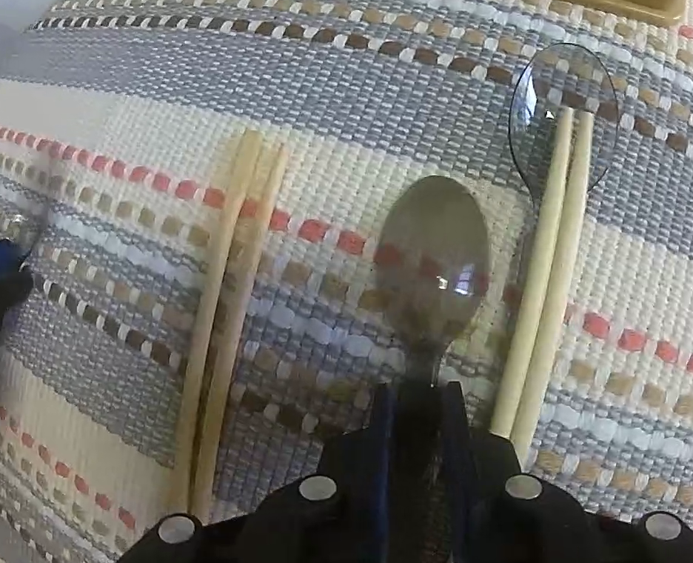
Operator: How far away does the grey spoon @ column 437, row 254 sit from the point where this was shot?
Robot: 4.6 inches
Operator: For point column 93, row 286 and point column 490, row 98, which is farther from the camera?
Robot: point column 93, row 286
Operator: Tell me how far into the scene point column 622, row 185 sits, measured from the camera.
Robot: 4.5 inches
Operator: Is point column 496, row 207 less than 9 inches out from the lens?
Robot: yes
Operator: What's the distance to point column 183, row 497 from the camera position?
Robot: 5.2 inches
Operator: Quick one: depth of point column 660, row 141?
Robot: 4.5 inches
